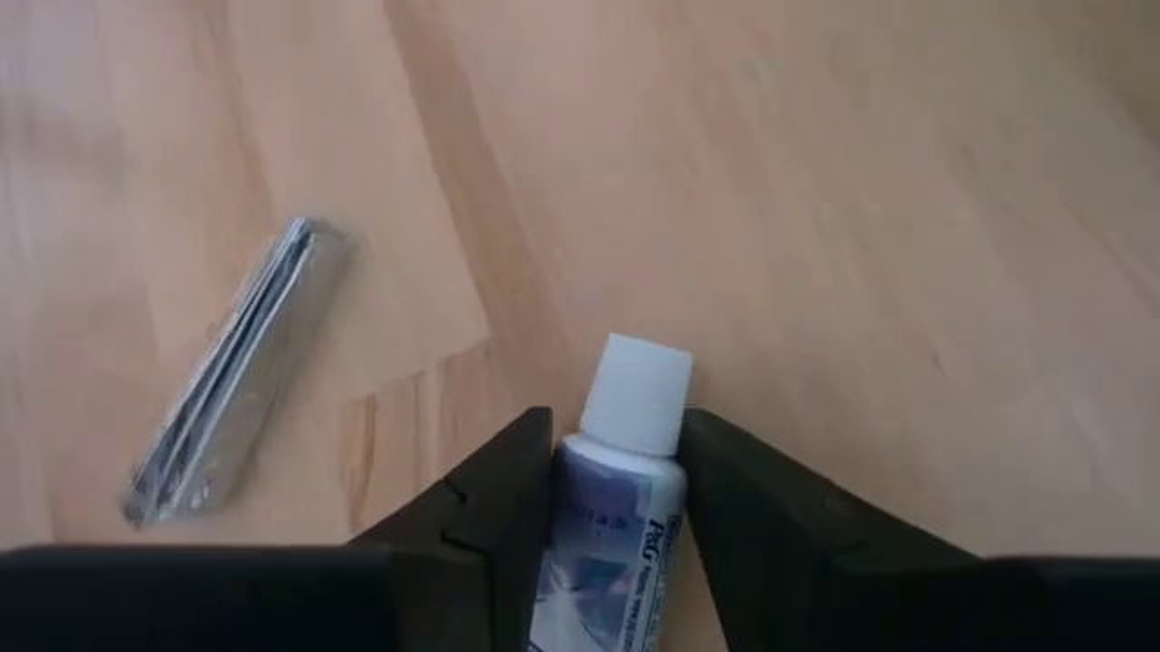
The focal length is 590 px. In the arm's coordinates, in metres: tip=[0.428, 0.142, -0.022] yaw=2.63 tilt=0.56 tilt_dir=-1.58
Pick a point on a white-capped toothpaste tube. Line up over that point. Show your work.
White-capped toothpaste tube: pixel (609, 480)
Spot straight below the gripper: (633, 428)
Error right in the picture ≈ 0.001 m
Error up in the picture ≈ -0.006 m
Picture right, in the arm's axes = (cos(yaw), sin(yaw)) = (cos(2.63), sin(2.63)) = (-0.872, 0.490)
Picture up, in the arm's axes = (-sin(yaw), cos(yaw)) = (-0.490, -0.872)
Move = error right * picture right + error up * picture up = 0.001 * (-0.872, 0.490) + (-0.006) * (-0.490, -0.872) = (0.002, 0.006) m
Target = tip + move = (0.428, 0.142) + (0.002, 0.006) = (0.430, 0.148) m
Distance to move = sqrt(0.002^2 + 0.006^2) = 0.006 m
Lined up to begin with (within 0.02 m)? 0.006 < 0.02, so yes
